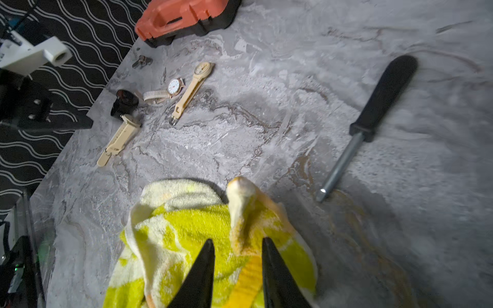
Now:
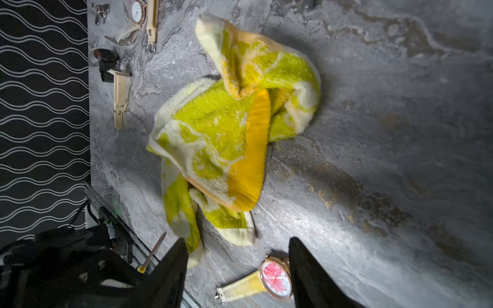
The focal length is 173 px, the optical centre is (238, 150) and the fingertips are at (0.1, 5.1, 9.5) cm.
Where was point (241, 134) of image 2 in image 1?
[226, 290]
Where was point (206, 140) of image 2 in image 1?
[187, 258]
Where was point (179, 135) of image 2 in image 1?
[161, 236]
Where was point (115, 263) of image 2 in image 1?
out of view
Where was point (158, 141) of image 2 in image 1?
[136, 233]
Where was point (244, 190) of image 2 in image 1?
out of view
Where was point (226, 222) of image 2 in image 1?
out of view
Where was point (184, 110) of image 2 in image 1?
[178, 215]
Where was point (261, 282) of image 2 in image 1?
out of view
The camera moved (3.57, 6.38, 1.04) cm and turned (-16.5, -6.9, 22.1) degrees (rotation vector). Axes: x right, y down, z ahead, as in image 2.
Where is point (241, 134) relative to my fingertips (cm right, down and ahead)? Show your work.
Match in image 1: (226, 290)
Lens distortion: small, but non-square pixels can throw off triangulation
Depth ≈ 14.2 cm
Right of the camera = (x - centre x) * depth / focal length = (241 - 238) * 14.2 / 173 = 0.2 cm
Down from the camera = (y - centre y) * depth / focal length = (134 - 150) * 14.2 / 173 = -1.3 cm
Offset = (right, down, depth) - fingertips = (0.2, -1.3, 14.2) - (0.1, 5.1, 9.5) = (0.1, -6.4, 4.7) cm
Would closing now pinch that exact spot? no
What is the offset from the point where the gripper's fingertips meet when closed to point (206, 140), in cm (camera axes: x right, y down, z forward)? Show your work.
Match in image 1: (187, 258)
Lens distortion: small, but non-square pixels can throw off triangulation
Depth ≈ 17.8 cm
Right of the camera = (x - centre x) * depth / focal length = (206 - 238) * 17.8 / 173 = -3.3 cm
Down from the camera = (y - centre y) * depth / focal length = (140 - 150) * 17.8 / 173 = -1.0 cm
Offset = (right, down, depth) - fingertips = (-3.3, -1.0, 17.8) - (0.1, 5.1, 9.5) = (-3.4, -6.1, 8.3) cm
Would closing now pinch that exact spot? no
